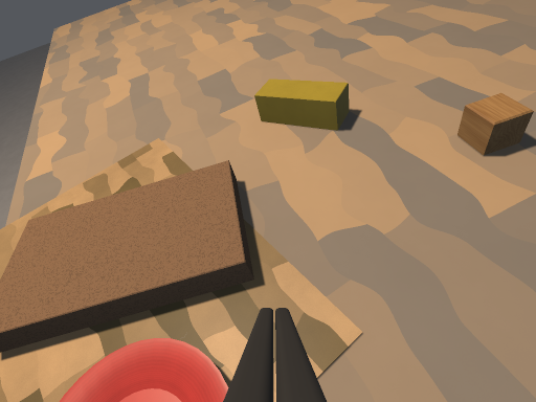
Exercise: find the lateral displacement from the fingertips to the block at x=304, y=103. With respect to the gripper tips, the lateral displacement of the block at x=304, y=103 is 3.6 centimetres right.
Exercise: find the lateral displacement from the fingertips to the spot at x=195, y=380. With respect to the gripper tips, the lateral displacement of the spot at x=195, y=380 is 5.3 centimetres left.
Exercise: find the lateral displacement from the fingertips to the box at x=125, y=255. With respect to the gripper tips, the lateral displacement of the box at x=125, y=255 is 13.1 centimetres left.
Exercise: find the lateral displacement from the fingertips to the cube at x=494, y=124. With respect to the gripper tips, the lateral displacement of the cube at x=494, y=124 is 19.7 centimetres right.
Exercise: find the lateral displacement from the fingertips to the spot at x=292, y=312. With respect to the gripper tips, the lateral displacement of the spot at x=292, y=312 is 1.5 centimetres right.
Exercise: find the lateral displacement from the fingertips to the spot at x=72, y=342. With respect to the gripper tips, the lateral displacement of the spot at x=72, y=342 is 16.9 centimetres left.
